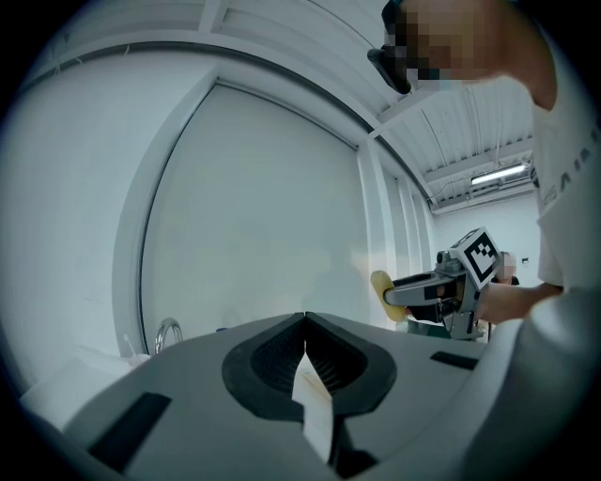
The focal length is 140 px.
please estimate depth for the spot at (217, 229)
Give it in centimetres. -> 63 centimetres
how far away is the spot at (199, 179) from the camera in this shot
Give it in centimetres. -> 60 centimetres
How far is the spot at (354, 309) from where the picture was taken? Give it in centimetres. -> 104 centimetres
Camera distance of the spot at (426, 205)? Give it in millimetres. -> 2612 millimetres
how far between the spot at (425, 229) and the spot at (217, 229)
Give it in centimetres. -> 317 centimetres
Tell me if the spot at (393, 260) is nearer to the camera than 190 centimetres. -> yes
